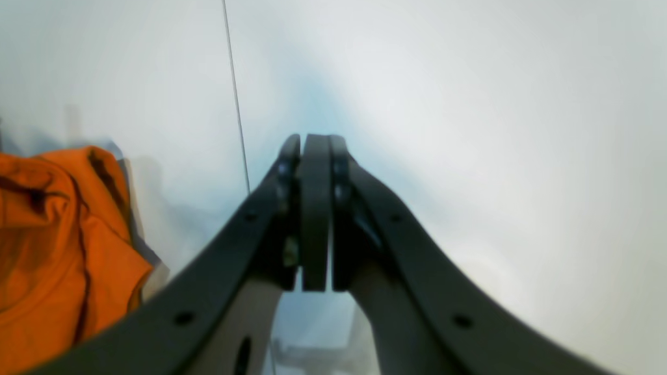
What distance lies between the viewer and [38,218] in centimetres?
23.3

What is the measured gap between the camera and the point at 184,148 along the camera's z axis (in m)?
0.237

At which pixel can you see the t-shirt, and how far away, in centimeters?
[28,258], 24.6 centimeters

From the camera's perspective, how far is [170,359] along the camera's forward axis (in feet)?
0.158

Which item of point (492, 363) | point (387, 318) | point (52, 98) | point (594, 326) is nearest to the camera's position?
point (492, 363)

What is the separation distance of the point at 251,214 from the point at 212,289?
0.082ft

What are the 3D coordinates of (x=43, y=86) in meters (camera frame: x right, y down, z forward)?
(-0.215, -0.075, 0.256)

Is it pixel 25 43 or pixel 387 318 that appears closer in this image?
pixel 387 318

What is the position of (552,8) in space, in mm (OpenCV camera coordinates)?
(118, -97, 196)

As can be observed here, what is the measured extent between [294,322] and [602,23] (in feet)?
0.795

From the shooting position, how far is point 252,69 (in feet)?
0.744

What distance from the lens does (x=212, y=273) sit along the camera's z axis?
67mm

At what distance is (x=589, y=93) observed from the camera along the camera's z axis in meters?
0.194

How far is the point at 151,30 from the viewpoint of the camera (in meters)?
0.239

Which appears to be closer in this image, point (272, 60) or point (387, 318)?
point (387, 318)

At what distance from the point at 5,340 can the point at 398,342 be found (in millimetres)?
312

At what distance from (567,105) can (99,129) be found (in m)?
0.297

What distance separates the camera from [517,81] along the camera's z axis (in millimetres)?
200
